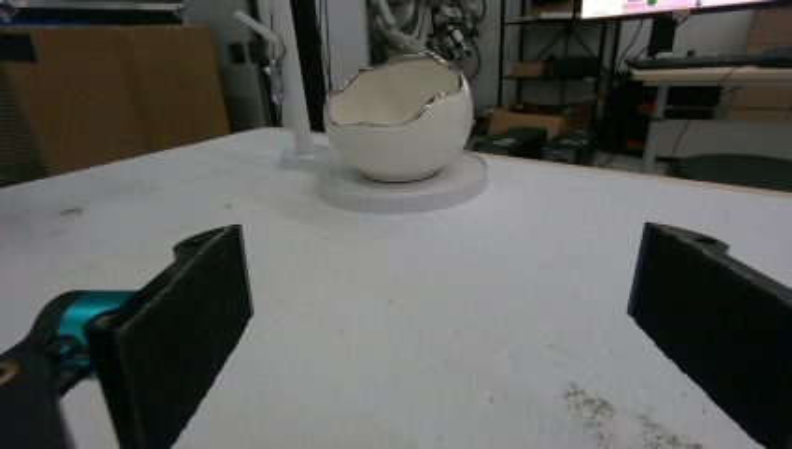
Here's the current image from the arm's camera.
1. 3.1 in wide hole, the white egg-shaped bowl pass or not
No.
